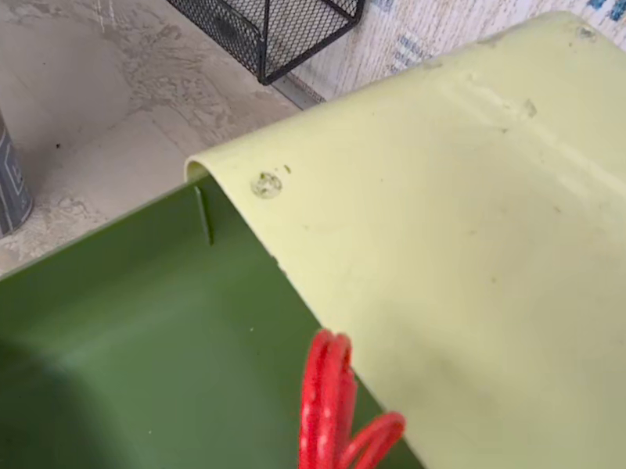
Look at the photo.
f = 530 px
Which has more distance from the camera: the spot at (241,328) or the held red earphones at (329,416)?
=> The spot at (241,328)
Let me know the depth of the spot at (473,15). A rough figure will do.
=> 43cm
Estimate depth: the spot at (70,407). A rough figure will do.
=> 19cm
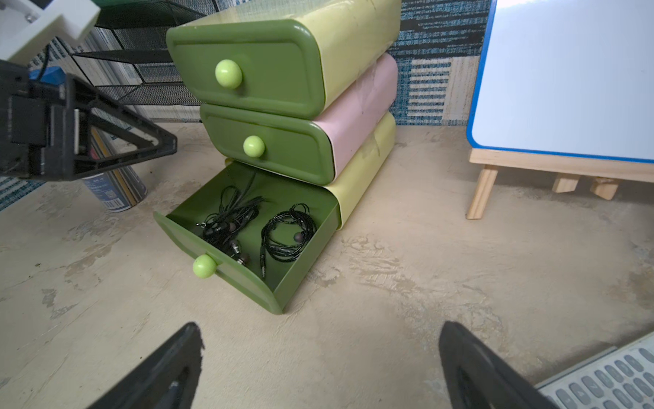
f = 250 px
Which has more distance from the camera: the coil at (287,234) or the spot at (503,12)?
=> The coil at (287,234)
Let me know the depth of the spot at (238,320). A rough figure will do.
=> 27cm
Estimate depth: the spot at (291,124). A rough figure will do.
=> 25cm
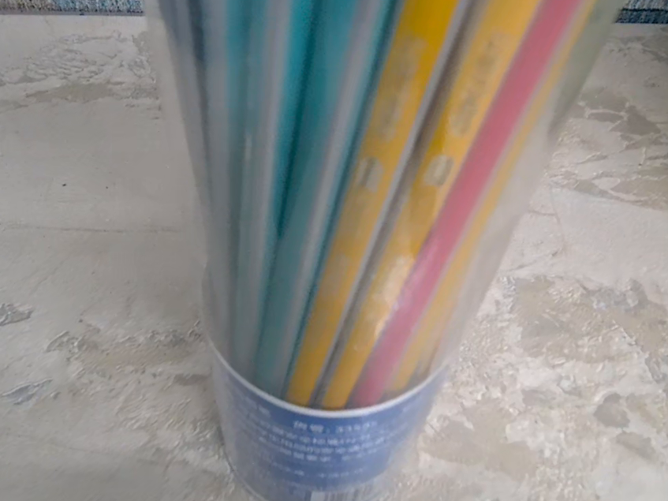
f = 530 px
Which has more distance from the camera: the spot at (128,243) or the pencil tube at (361,177)?
=> The spot at (128,243)
Let me know the depth of the spot at (363,98). A rough figure will do.
=> 7cm
Estimate depth: the spot at (412,348). A rough figure will do.
=> 10cm
